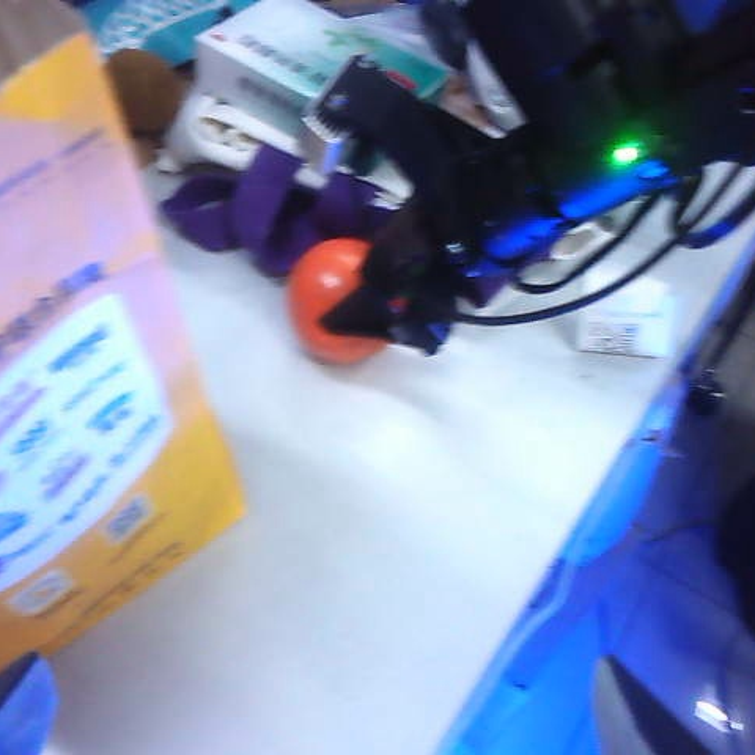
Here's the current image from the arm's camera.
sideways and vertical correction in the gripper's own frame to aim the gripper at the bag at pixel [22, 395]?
Left 4.1 inches and down 1.2 inches
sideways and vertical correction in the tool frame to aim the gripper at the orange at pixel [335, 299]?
Left 1.0 inches and down 3.2 inches
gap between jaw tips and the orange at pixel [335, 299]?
Approximately 13.2 inches
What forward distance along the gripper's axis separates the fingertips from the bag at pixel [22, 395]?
Approximately 4.9 inches
